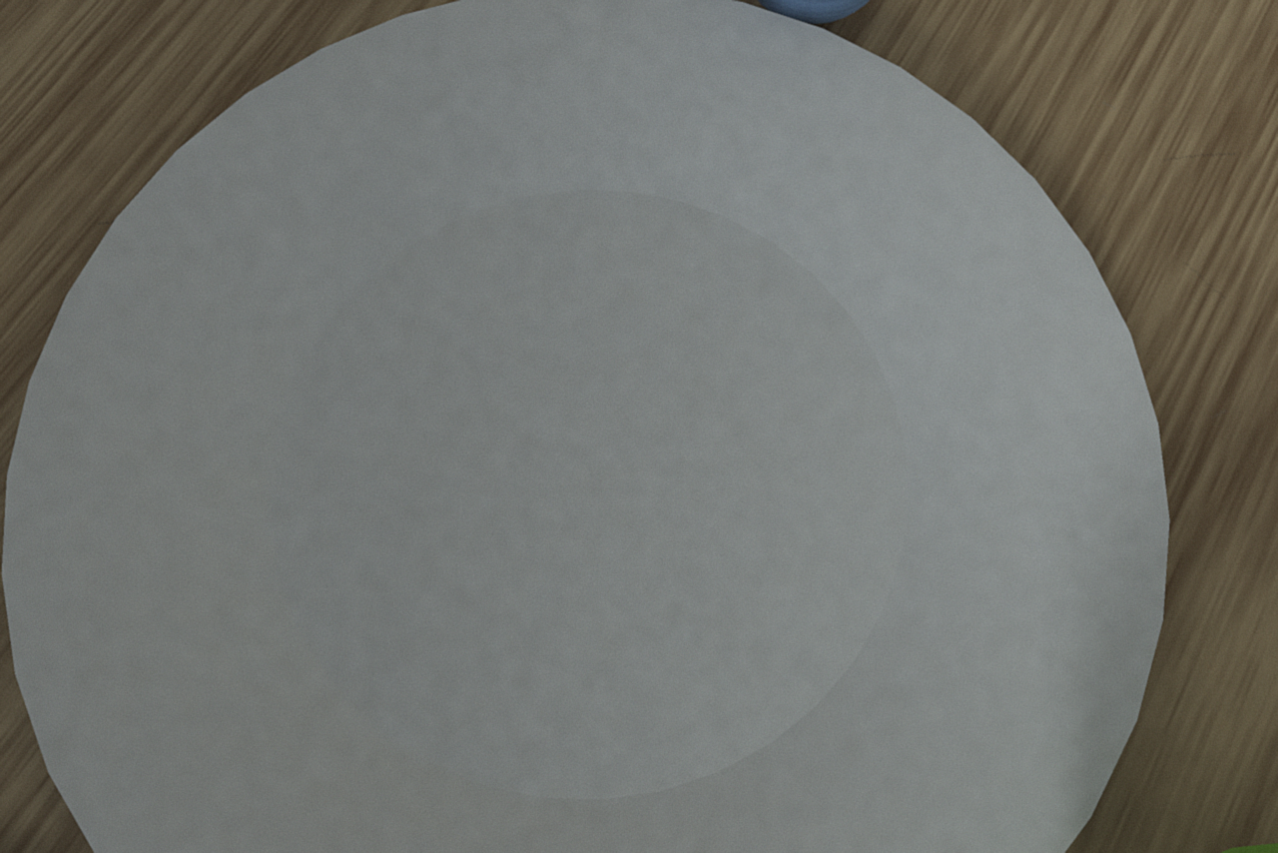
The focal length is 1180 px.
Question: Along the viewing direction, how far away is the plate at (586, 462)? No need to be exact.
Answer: approx. 28 centimetres

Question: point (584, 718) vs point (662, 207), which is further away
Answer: point (662, 207)

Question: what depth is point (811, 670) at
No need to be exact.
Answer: approx. 26 centimetres

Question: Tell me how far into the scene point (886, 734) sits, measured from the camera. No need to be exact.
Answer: approx. 25 centimetres

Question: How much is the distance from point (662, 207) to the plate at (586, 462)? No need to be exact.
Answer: approx. 7 centimetres

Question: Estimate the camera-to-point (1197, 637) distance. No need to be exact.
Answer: approx. 27 centimetres

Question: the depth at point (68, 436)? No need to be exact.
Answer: approx. 27 centimetres

